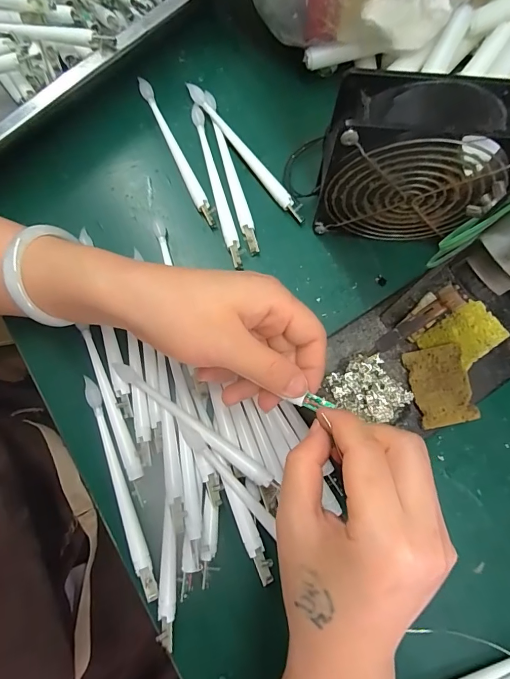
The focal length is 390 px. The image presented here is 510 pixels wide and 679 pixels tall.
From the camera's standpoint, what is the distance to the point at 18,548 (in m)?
0.238

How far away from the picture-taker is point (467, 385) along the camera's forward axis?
27.7 centimetres

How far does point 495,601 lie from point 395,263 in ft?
0.822

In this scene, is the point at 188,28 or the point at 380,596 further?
the point at 188,28

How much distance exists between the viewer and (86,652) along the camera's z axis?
12.71 inches

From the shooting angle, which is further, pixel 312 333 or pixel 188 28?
pixel 188 28

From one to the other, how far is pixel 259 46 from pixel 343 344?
28.5 centimetres

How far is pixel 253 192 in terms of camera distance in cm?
33.7

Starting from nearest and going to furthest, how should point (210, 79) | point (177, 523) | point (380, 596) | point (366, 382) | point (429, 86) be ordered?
point (380, 596) < point (429, 86) < point (177, 523) < point (366, 382) < point (210, 79)

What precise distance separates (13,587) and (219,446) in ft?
0.457

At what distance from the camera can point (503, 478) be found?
0.285 meters

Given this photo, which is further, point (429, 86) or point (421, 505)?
point (429, 86)

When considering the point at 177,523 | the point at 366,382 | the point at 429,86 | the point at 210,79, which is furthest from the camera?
the point at 210,79

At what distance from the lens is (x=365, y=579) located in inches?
6.20

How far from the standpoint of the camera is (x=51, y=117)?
13.65 inches

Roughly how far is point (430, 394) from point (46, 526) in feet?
1.028

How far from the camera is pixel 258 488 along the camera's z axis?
272mm

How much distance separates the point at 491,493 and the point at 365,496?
176 millimetres

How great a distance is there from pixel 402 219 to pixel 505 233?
141 mm

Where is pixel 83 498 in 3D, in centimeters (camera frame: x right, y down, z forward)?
(-16.0, 14.9, 36.4)

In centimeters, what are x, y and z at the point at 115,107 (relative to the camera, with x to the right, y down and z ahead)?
(-12.6, -21.1, 35.4)

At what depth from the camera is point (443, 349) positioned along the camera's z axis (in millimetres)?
281

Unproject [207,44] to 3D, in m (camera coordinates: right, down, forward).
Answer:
(-0.044, -0.274, 0.363)
